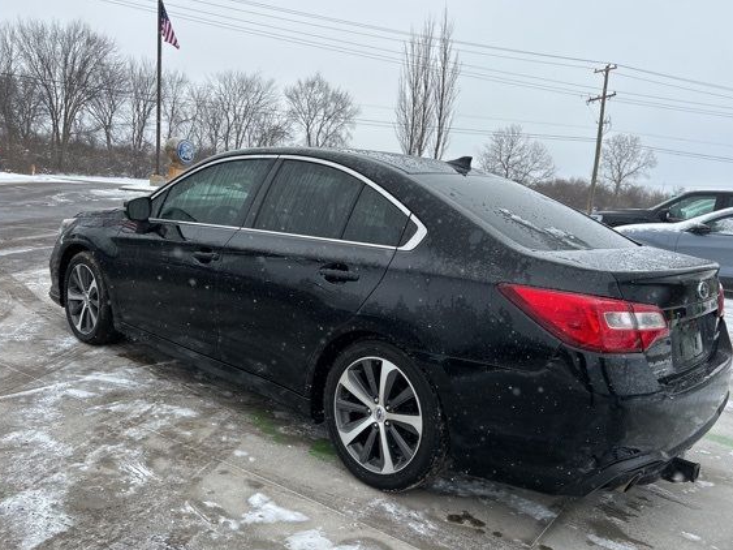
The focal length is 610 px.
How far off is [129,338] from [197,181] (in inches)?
53.4

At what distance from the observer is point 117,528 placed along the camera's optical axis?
2.47 m

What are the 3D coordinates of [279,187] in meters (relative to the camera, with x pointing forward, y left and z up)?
(3.58, 0.51, 0.51)

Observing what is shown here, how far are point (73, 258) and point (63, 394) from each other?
143cm

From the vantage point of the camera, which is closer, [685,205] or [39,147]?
[685,205]

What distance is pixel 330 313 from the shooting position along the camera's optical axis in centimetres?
300

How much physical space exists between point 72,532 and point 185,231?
201cm

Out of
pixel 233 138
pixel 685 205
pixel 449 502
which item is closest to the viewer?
pixel 449 502

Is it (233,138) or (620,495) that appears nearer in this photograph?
(620,495)

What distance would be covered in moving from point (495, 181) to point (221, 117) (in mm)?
71758

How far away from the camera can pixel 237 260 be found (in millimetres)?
3519

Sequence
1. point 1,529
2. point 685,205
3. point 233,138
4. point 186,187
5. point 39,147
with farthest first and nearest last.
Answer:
point 233,138 → point 39,147 → point 685,205 → point 186,187 → point 1,529

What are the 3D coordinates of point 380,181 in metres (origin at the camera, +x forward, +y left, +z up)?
(3.12, -0.07, 0.47)

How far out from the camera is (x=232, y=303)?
3518 mm

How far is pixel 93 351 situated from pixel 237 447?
6.51 feet

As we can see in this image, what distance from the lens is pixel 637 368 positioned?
236 centimetres

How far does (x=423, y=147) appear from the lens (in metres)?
25.1

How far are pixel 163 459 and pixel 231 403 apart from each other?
0.83m

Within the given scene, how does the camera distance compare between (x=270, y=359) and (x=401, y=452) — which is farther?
(x=270, y=359)

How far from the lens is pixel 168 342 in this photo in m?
4.02

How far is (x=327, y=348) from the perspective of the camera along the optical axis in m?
3.05

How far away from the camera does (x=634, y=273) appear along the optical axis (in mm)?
2439

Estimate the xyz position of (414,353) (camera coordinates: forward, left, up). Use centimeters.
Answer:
(268, -21, -35)
